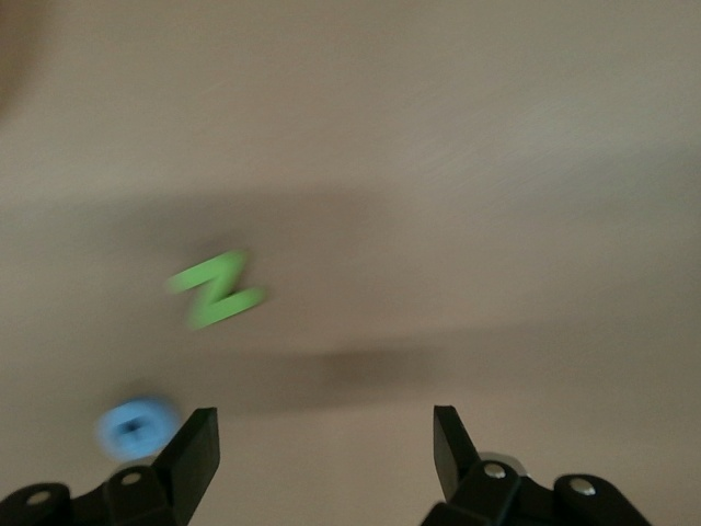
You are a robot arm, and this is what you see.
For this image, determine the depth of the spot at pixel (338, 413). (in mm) 224
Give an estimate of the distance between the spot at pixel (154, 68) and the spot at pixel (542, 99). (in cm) 18.2
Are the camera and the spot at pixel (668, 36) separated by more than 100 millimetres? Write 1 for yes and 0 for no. 1
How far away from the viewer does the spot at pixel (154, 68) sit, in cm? 19.7
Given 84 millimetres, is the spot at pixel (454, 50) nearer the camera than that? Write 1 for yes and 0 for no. 0
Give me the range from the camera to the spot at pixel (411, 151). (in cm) 20.1
